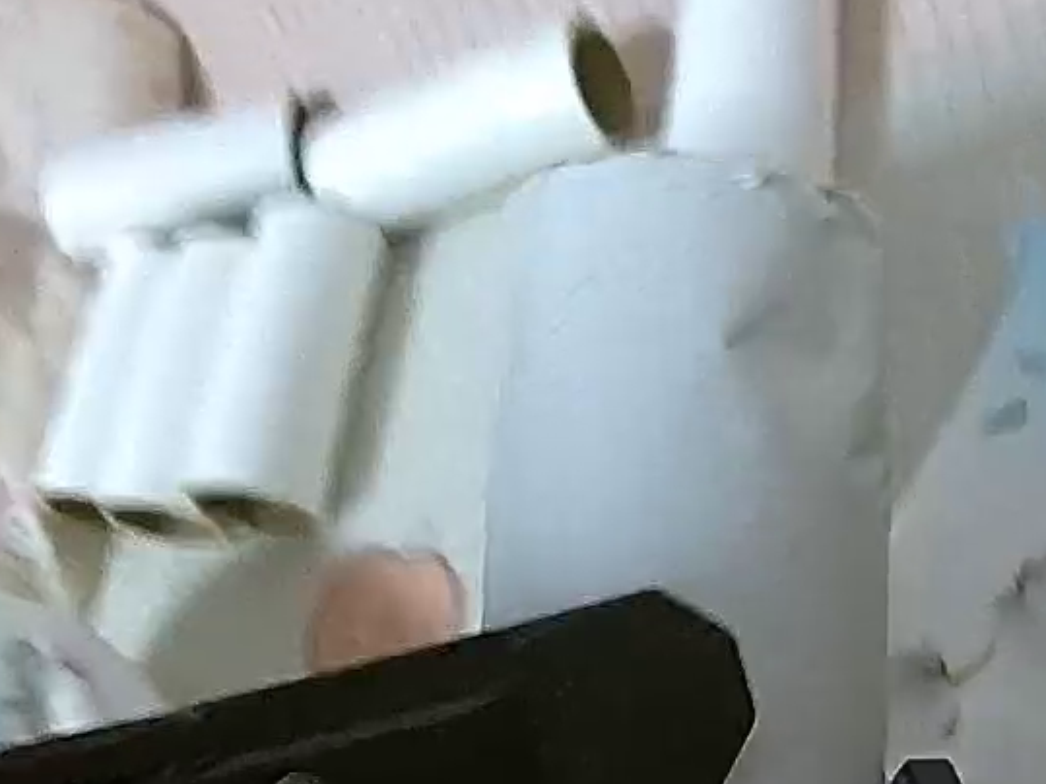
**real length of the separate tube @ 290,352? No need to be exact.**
Around 10 cm.

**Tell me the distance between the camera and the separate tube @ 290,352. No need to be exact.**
Around 33 cm.

